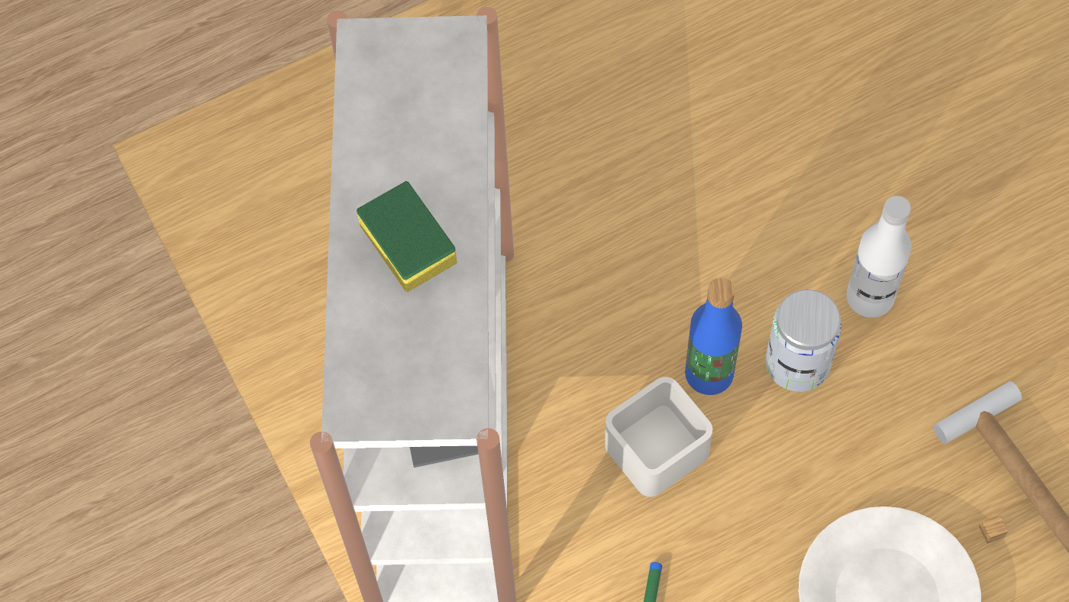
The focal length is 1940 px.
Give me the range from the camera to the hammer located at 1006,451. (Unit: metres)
2.30 m

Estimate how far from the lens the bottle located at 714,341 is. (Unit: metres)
2.24 m

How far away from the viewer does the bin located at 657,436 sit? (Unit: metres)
2.34 m

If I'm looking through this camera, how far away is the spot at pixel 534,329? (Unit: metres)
2.41 m

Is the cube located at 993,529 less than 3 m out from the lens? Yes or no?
Yes

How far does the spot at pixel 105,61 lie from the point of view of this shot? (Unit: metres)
3.49 m

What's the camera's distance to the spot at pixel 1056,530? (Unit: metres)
2.27 m

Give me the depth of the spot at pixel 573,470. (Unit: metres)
2.33 m

